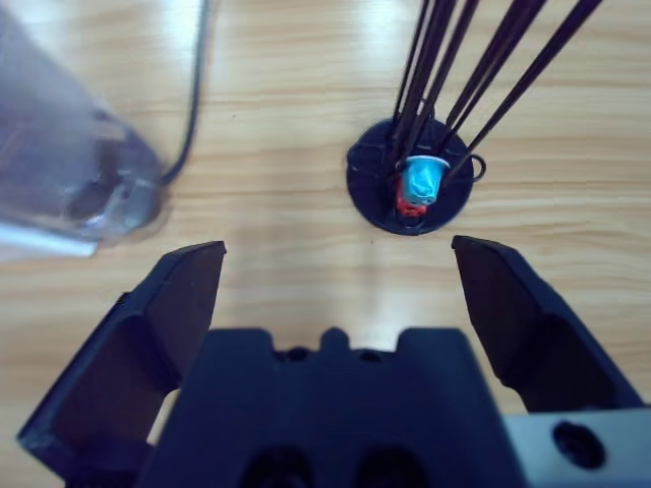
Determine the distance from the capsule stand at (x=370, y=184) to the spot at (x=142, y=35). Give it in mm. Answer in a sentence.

I get 285 mm.

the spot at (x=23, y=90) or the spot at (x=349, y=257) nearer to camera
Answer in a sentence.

The spot at (x=23, y=90) sits closer.

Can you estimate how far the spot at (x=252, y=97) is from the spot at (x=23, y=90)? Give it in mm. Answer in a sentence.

I get 186 mm.

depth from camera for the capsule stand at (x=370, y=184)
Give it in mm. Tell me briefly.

Somewhere near 266 mm.

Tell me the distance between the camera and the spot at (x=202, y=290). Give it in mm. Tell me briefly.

Roughly 99 mm.

